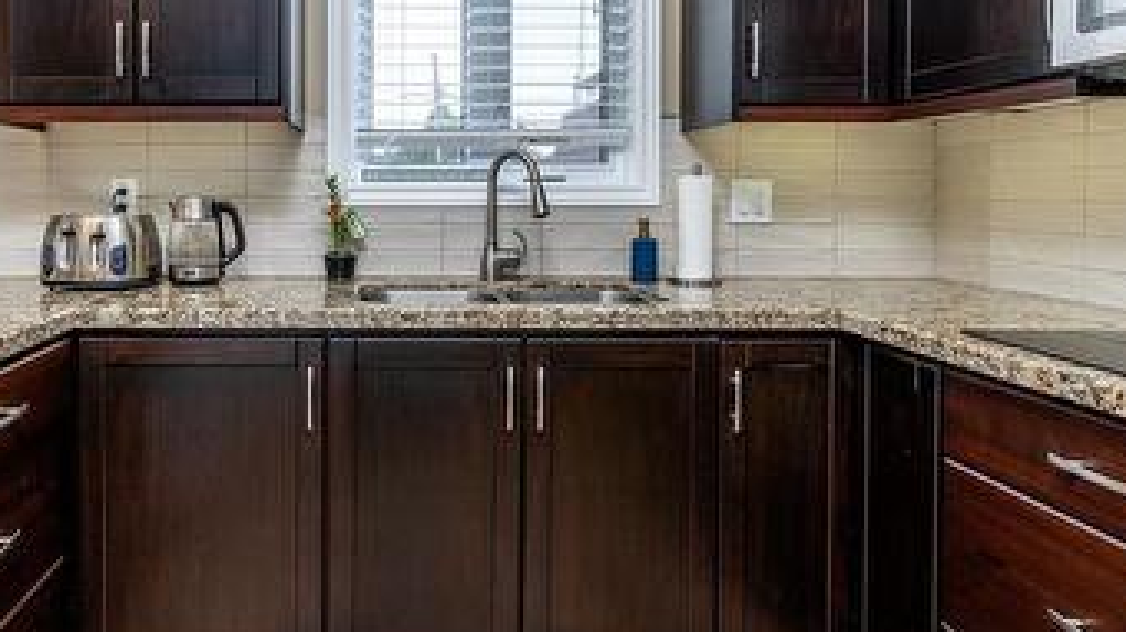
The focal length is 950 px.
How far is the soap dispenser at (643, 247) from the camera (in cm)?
252.3
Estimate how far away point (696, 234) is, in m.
2.46
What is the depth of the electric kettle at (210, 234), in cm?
237.7
